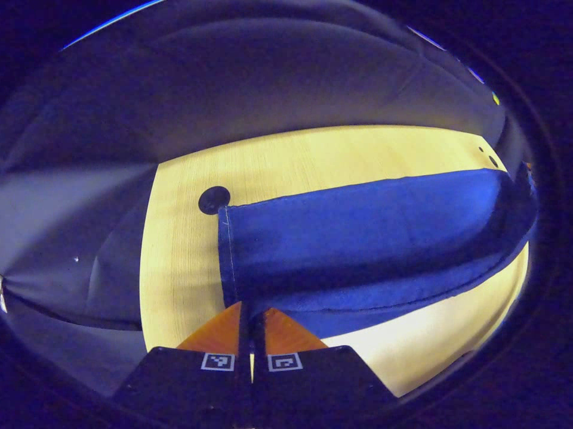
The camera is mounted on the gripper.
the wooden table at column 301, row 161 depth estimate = 0.303 meters
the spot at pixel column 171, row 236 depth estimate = 0.246 meters
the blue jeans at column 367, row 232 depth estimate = 0.238 meters
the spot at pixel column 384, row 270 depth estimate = 0.212 meters
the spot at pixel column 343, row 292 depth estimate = 0.200 meters
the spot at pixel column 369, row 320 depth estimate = 0.181 meters
